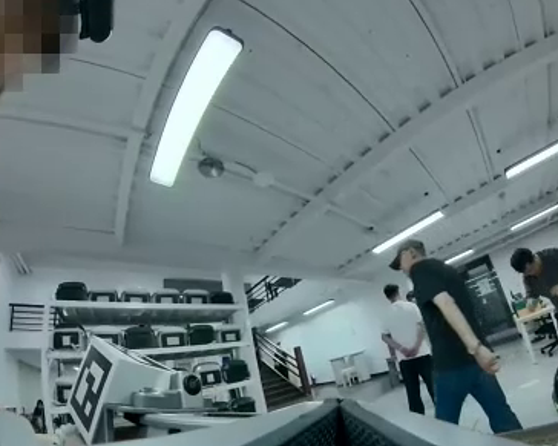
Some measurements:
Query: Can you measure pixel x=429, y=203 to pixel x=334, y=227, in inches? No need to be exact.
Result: 62in
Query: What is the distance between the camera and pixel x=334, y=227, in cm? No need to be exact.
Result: 349cm
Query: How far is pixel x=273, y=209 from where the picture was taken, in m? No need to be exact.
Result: 2.99m
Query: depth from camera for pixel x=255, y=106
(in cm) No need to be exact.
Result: 191cm
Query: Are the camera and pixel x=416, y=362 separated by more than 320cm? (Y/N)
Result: N
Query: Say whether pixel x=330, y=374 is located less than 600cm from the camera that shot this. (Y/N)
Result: Y
